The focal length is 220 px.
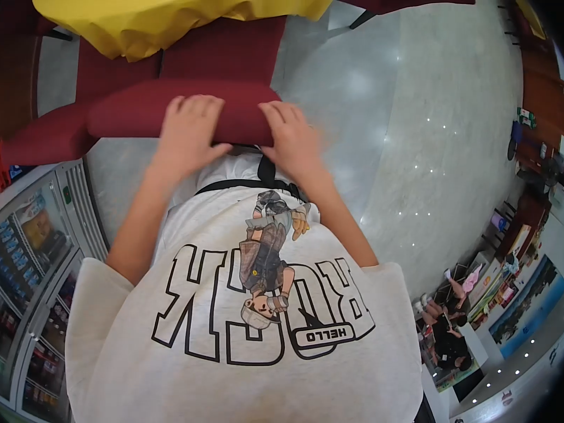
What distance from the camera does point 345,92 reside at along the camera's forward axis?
123.6 cm

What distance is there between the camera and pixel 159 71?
64.9cm

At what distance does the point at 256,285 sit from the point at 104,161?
161.4 cm

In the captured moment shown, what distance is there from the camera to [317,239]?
11.81 inches

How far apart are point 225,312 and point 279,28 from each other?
90.6 centimetres

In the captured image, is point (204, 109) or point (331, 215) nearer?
point (204, 109)

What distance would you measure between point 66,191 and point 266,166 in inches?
56.91

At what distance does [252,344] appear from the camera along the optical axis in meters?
0.151

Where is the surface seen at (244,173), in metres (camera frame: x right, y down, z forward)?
(-0.067, -0.068, 0.382)

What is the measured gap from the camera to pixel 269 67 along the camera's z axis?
2.322 ft

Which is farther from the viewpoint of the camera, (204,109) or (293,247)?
(204,109)

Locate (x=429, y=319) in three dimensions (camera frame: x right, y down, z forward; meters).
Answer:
(2.695, 1.927, 2.869)

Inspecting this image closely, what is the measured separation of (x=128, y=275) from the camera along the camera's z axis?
260mm

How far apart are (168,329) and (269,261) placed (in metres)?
0.125

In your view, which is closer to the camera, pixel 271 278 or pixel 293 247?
pixel 271 278

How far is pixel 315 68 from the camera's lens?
112.9cm

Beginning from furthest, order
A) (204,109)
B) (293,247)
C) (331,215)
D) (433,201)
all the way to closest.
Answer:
(433,201) → (331,215) → (204,109) → (293,247)

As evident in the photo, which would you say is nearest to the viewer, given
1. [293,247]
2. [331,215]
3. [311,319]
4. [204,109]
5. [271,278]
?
[311,319]

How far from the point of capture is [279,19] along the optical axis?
0.586 m

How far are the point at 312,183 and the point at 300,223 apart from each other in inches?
3.89

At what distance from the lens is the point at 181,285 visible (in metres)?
0.169

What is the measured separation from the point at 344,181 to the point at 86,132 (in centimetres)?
160.4

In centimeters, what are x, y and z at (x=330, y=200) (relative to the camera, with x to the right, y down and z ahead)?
(8.2, -1.9, 35.7)
